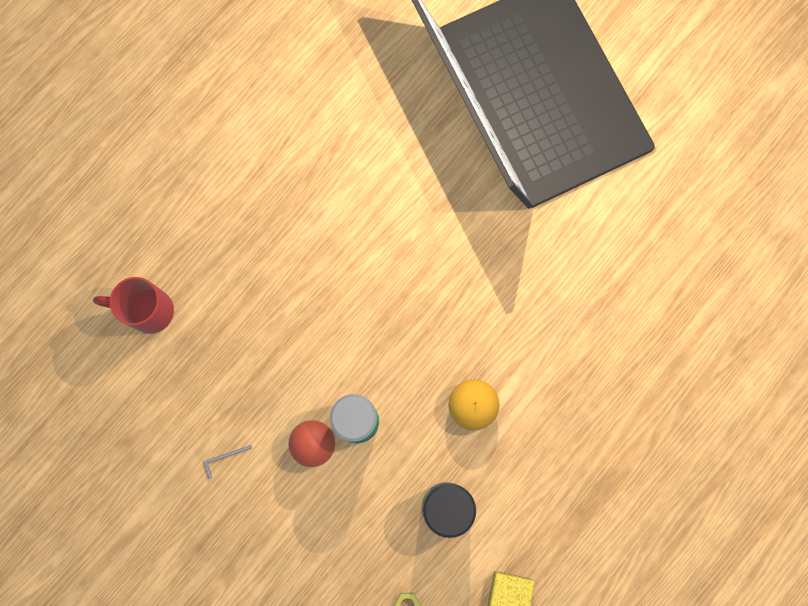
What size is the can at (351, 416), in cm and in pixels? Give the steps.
Physical size ≈ 6.9 cm
Opposite edges: (332, 407), (377, 429)
Size in pixels = √((377 − 332)² + (429 − 407)²) = 50 px
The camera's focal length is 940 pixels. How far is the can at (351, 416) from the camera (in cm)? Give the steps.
Depth = focal length × physical size ÷ size in pixels = 940 × 6.9 ÷ 50 = 129.7 cm
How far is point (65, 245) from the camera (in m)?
1.474
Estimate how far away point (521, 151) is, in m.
1.485
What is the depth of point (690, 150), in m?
1.498
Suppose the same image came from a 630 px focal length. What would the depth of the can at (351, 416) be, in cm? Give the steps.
Depth = focal length × physical size ÷ size in pixels = 630 × 6.9 ÷ 50 = 86.9 cm
